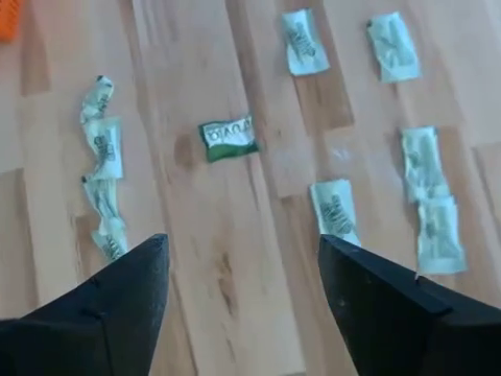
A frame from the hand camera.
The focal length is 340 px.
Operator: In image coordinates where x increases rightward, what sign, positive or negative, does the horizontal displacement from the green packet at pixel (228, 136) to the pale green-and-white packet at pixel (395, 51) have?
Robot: positive
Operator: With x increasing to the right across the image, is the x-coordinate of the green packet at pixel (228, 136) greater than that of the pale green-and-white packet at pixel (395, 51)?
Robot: no
